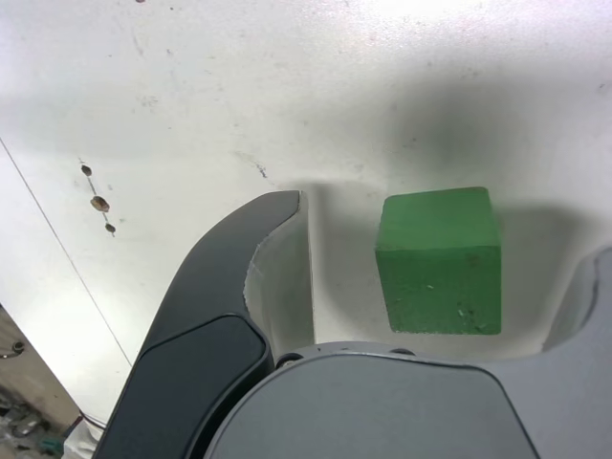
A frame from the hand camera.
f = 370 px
open gripper how much for the green cube? Answer in cm.
Answer: 3.8 centimetres
how long is the green cube
Answer in cm.
Answer: 5.5 centimetres
Checking: how far is the green cube from my camera right now? Answer in cm.
Answer: 12.0 centimetres
